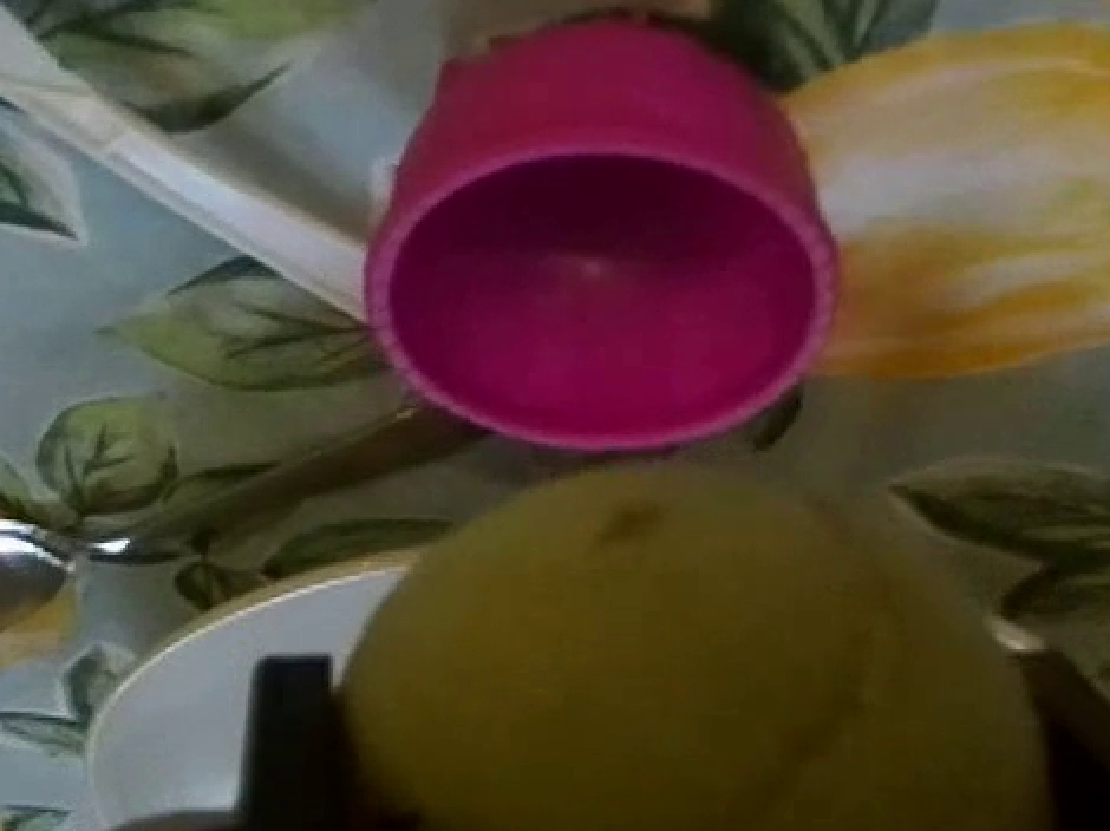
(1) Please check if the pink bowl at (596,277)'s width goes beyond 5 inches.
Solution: no
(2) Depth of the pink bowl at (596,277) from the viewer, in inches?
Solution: around 9.6 inches
